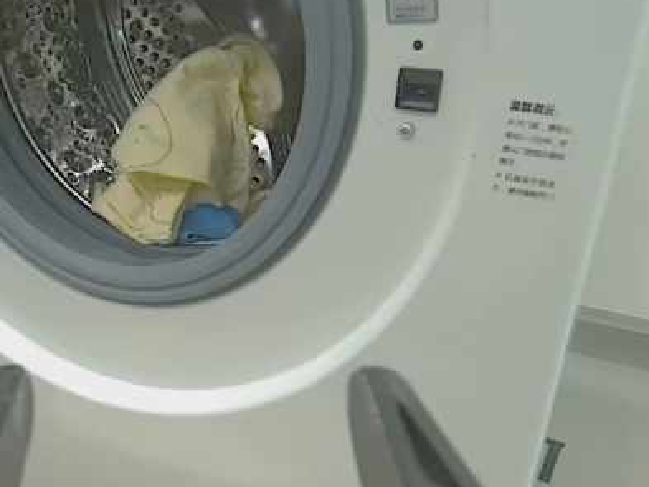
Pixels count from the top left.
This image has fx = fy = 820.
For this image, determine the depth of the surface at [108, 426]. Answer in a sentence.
The surface at [108, 426] sits 545 millimetres from the camera.
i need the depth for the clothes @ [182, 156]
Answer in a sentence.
Measured from the camera, the clothes @ [182, 156] is 594 millimetres away.
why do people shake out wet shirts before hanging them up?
It gets rid of some creases so they dry smoother.
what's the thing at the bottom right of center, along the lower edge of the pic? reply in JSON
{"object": "gray gripper finger"}
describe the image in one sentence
A wrist or gripper camera looks into the open door of a white front-loading washing machine with yellow and blue fabric in its metal drum.
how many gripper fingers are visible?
two
